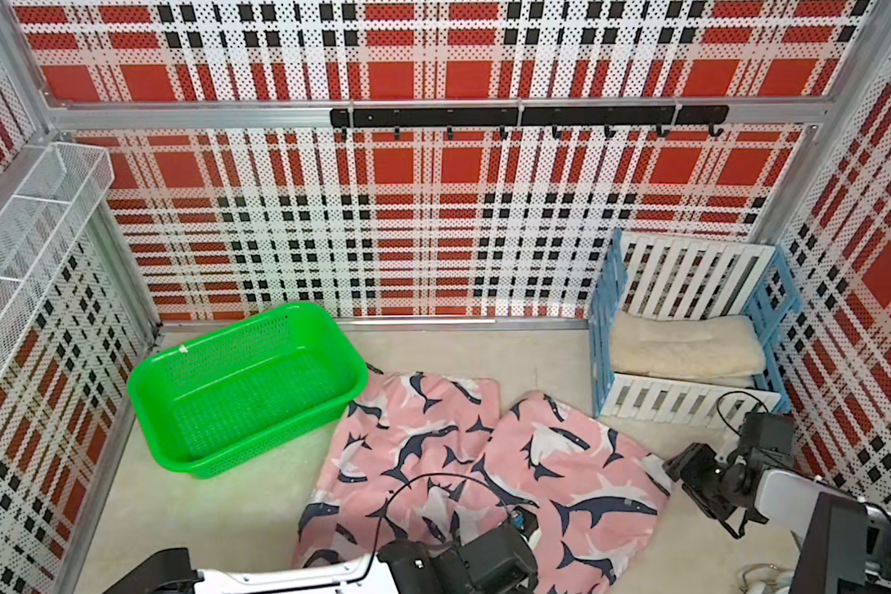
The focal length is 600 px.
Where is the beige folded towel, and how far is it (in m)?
(660, 349), 1.100 m
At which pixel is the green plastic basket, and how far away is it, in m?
(222, 402), 1.110 m
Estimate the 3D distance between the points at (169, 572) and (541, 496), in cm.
66.0
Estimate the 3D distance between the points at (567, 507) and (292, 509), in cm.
44.7
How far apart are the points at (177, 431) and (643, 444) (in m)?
0.82
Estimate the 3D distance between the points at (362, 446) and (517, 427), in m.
0.27
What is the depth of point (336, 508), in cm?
96.5
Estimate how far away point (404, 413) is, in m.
1.10
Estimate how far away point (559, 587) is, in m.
0.89
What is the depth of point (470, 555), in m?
0.60
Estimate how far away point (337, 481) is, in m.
0.98
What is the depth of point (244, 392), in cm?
113.1
